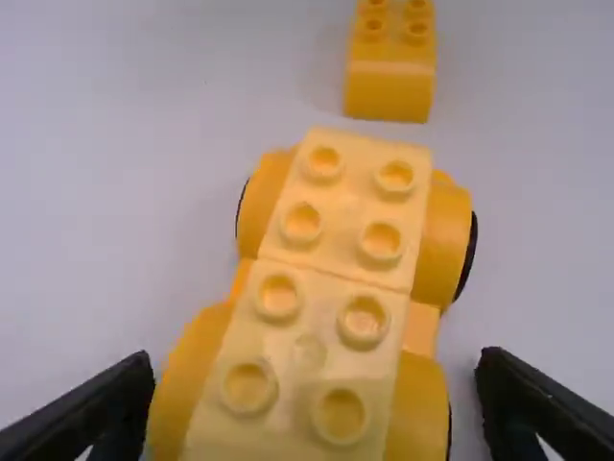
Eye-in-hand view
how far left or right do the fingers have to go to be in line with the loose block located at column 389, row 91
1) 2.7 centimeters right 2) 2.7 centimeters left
1) 2.7 centimeters right
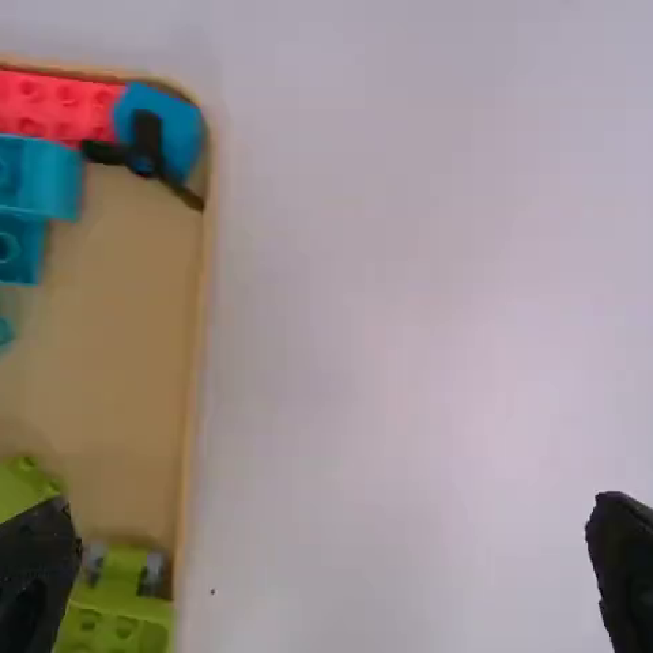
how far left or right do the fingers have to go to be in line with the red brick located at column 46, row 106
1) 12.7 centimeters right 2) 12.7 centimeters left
2) 12.7 centimeters left
